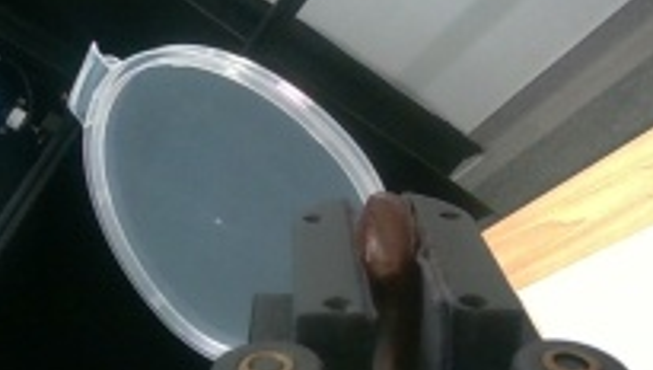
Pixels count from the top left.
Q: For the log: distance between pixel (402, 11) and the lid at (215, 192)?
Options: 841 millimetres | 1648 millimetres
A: 1648 millimetres
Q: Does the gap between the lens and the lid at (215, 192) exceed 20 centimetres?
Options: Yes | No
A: Yes
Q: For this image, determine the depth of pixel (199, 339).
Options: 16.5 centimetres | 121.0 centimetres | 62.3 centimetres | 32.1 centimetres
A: 32.1 centimetres
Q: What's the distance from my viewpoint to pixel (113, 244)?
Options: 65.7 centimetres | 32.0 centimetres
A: 32.0 centimetres
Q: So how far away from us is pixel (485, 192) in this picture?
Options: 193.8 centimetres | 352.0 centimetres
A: 193.8 centimetres
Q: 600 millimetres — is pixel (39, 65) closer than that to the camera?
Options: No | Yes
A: No
